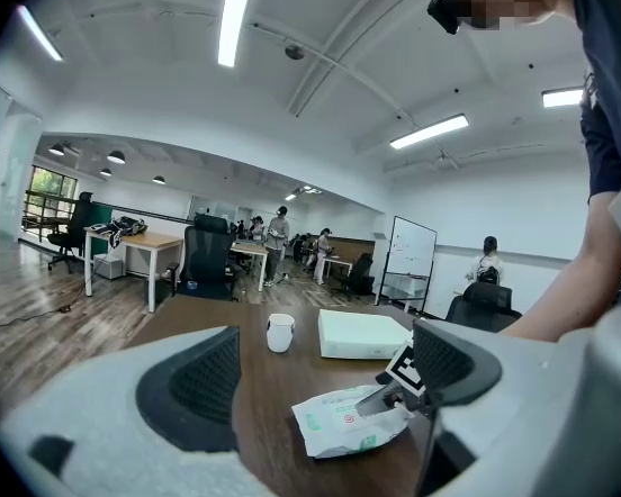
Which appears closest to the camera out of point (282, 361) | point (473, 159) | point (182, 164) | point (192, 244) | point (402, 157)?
point (282, 361)

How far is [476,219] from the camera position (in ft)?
7.134

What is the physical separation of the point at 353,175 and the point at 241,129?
2.433 m

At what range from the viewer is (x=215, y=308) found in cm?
61.1

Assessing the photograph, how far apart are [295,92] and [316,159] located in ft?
4.198

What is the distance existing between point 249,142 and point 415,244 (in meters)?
3.432

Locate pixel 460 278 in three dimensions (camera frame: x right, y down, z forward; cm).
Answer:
(266.0, 55.4, 236.0)

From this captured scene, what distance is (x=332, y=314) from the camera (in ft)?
2.084

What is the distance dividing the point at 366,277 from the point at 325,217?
98.99 inches

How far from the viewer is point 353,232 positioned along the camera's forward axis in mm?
4944

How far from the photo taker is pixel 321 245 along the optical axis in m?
4.706

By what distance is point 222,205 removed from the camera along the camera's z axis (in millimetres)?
4598

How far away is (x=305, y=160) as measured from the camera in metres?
3.049

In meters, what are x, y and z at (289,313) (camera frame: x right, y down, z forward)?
(-0.094, 0.285, 0.724)

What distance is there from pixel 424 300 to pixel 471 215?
1.881 metres

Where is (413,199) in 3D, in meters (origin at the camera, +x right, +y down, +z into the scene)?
(2.367, -1.138, 3.432)

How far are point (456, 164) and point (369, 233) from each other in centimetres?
266.7

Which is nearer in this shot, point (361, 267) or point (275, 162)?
point (275, 162)

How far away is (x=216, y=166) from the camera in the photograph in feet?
14.034

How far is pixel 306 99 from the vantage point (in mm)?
2341

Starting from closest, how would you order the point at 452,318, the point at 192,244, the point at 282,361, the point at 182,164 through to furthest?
the point at 282,361 → the point at 452,318 → the point at 192,244 → the point at 182,164

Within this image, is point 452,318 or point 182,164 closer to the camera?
point 452,318

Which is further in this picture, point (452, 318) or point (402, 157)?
point (402, 157)
